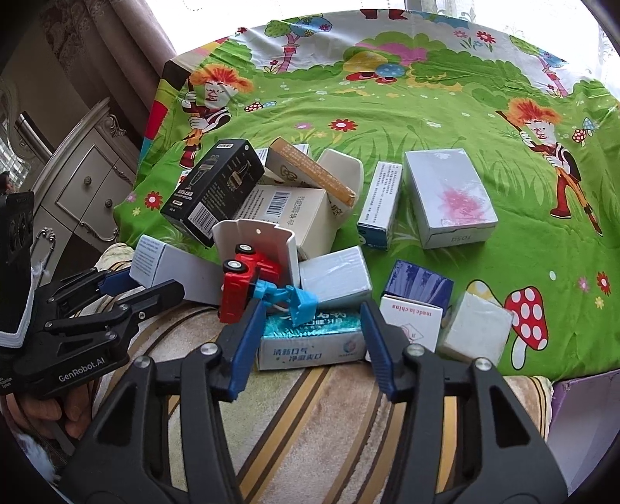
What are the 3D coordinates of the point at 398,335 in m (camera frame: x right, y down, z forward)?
(0.034, 0.038, 0.087)

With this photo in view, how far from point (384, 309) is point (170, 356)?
14.2 cm

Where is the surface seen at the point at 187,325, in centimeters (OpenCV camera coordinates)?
(-9.3, 6.2, 15.0)

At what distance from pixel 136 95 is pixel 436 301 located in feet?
2.634

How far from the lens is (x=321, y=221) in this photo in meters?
0.174

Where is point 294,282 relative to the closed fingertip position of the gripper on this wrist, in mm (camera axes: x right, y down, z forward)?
(-13, -11, 20)

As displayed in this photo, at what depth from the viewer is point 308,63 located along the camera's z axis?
1.320 ft

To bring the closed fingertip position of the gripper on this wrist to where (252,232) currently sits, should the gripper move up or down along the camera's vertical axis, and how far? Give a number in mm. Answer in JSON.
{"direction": "up", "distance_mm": 42}

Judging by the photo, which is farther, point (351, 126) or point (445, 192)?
point (351, 126)

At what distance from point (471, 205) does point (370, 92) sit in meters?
0.290

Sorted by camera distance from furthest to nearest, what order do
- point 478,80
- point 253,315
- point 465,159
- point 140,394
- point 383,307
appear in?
point 478,80 > point 465,159 > point 383,307 > point 253,315 > point 140,394

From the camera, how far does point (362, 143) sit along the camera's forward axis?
272 millimetres

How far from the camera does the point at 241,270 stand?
0.129 metres

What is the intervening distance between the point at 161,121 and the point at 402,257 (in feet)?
1.420

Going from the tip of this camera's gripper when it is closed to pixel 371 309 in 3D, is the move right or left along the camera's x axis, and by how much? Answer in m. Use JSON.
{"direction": "right", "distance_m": 0.026}

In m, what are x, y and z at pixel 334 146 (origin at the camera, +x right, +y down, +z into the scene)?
(0.026, -0.116, 0.279)

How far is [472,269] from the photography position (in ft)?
0.554

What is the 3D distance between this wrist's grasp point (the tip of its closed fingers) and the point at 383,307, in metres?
0.040

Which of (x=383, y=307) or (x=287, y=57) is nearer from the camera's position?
(x=383, y=307)

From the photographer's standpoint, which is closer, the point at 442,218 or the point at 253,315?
the point at 253,315

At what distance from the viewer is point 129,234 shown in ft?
0.879

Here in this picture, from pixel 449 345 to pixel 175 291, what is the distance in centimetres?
18.3

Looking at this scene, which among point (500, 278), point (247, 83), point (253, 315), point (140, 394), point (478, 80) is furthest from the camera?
point (247, 83)

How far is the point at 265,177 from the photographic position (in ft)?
0.684

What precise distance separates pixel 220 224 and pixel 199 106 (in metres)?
0.351

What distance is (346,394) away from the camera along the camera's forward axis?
113mm

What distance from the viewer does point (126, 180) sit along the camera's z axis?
0.584 metres
